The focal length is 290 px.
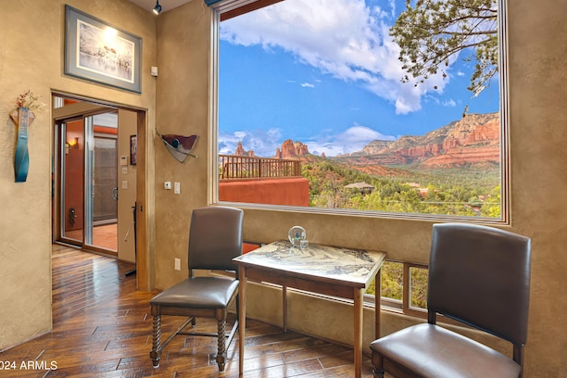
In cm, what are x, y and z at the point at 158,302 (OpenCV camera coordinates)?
(-83, 76, 195)

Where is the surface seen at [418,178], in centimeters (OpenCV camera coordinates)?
(107, -8, 227)

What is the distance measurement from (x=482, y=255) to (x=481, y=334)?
2.37 ft

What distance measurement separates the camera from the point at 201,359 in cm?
212

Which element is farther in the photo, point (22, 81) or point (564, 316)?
point (22, 81)

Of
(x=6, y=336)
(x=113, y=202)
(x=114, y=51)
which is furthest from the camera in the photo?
(x=113, y=202)

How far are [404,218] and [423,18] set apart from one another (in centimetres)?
154

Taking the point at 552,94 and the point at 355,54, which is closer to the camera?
the point at 552,94

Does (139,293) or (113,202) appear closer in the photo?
(139,293)

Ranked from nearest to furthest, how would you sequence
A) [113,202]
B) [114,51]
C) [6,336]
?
[6,336]
[114,51]
[113,202]

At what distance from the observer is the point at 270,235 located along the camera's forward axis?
261 centimetres

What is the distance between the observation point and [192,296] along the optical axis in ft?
6.46

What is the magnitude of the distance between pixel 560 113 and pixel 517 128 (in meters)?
0.20

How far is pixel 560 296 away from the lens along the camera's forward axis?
1.63 meters

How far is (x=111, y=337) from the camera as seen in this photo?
2.40 m

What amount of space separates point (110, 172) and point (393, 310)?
17.7 feet

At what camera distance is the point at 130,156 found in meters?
4.39

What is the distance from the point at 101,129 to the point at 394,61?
551 centimetres

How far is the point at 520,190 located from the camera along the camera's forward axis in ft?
5.65

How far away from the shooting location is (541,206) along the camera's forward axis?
1670 millimetres

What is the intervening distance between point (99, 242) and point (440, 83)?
18.5ft

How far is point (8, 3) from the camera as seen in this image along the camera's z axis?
2.17m

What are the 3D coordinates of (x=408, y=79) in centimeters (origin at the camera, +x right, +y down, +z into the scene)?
(101, -89, 232)
